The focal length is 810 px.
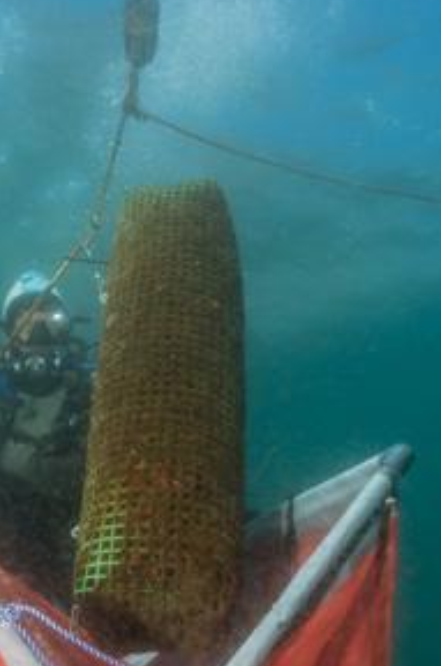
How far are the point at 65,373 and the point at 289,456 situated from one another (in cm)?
6464

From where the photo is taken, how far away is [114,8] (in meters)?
17.5

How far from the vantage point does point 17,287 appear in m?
5.39

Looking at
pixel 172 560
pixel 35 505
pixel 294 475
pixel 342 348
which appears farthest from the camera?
pixel 294 475

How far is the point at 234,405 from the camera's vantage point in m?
2.35

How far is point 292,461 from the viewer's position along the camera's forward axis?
226 ft

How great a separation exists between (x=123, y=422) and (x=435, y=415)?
5614 cm

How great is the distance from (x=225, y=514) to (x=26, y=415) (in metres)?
3.21

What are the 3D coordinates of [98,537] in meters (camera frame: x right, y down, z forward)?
(-0.33, 0.56, 2.12)

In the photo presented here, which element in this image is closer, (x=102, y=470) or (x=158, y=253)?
(x=102, y=470)

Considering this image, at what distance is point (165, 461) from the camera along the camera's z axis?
2.13 meters

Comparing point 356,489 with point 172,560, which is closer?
point 172,560

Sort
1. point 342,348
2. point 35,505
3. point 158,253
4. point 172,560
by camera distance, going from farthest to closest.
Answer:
point 342,348 → point 35,505 → point 158,253 → point 172,560

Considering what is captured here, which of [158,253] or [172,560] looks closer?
[172,560]

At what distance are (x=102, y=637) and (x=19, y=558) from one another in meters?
1.95

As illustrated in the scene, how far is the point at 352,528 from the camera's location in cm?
257

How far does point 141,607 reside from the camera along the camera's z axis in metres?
2.06

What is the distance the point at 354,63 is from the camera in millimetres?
19195

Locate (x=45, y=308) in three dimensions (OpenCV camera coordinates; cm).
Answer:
(-112, -14, 506)

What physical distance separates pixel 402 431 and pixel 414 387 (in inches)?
316

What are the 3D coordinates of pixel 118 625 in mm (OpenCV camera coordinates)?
(-279, 802, 2131)

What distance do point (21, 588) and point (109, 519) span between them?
0.67 m

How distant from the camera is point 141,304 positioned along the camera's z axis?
2.48 metres
